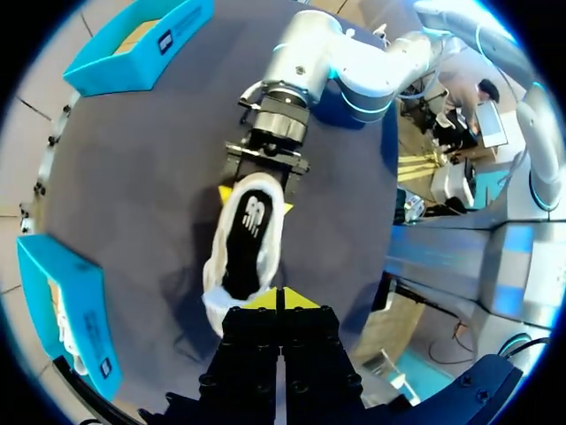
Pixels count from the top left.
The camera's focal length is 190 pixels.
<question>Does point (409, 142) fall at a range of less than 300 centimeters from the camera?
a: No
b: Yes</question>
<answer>b: Yes</answer>
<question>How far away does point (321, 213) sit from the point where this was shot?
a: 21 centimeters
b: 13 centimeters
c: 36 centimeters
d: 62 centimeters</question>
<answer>c: 36 centimeters</answer>
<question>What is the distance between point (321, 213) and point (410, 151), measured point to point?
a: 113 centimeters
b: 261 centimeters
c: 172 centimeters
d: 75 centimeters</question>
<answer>c: 172 centimeters</answer>
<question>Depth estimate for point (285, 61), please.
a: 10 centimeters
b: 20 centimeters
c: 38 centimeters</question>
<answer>b: 20 centimeters</answer>
